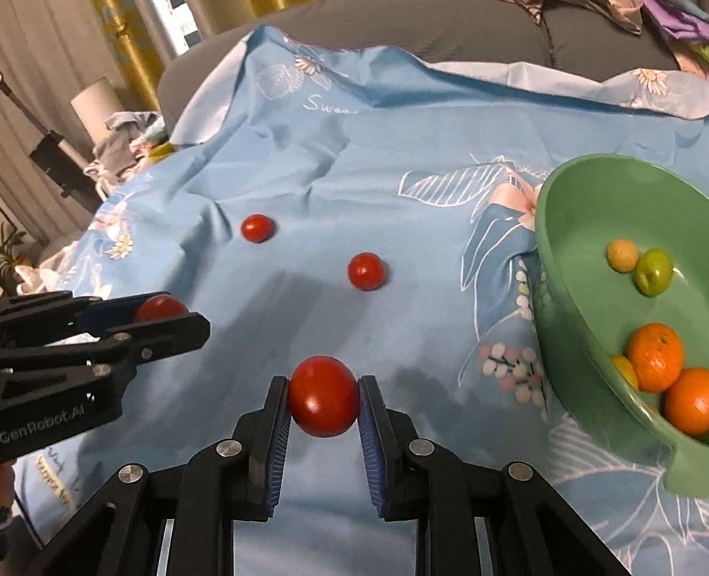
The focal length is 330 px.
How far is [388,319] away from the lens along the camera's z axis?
22.0 cm

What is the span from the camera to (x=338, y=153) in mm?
363

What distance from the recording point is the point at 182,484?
5.7 cm

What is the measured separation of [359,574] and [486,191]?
0.270 m

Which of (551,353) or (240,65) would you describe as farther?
(240,65)

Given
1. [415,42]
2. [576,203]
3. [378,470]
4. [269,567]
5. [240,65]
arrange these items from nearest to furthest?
[378,470], [269,567], [576,203], [415,42], [240,65]

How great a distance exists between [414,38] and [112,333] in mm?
540

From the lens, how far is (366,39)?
0.412 m

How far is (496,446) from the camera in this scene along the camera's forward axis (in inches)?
5.14

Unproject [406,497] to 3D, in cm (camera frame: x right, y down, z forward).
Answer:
(1.3, 4.7, 6.4)

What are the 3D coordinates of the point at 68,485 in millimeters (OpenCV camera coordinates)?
(-225, 158, 153)

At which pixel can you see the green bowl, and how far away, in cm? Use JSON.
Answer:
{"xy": [589, 341], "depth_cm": 10.1}

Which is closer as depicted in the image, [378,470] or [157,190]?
[378,470]

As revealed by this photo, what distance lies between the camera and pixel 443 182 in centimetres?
25.9

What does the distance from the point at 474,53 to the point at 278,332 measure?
1.612ft

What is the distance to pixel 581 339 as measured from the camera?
104mm

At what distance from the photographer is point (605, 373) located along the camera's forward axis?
9.3 centimetres

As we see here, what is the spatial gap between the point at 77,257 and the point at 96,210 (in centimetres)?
100.3
